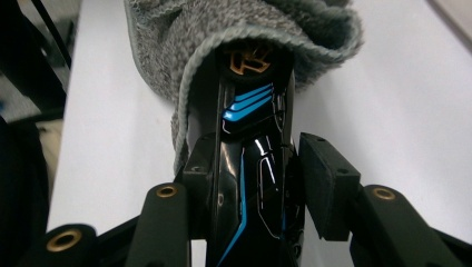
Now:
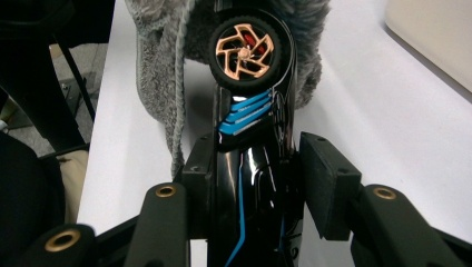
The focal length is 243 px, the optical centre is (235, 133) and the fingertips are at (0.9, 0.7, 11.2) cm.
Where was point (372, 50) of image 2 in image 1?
[406, 24]
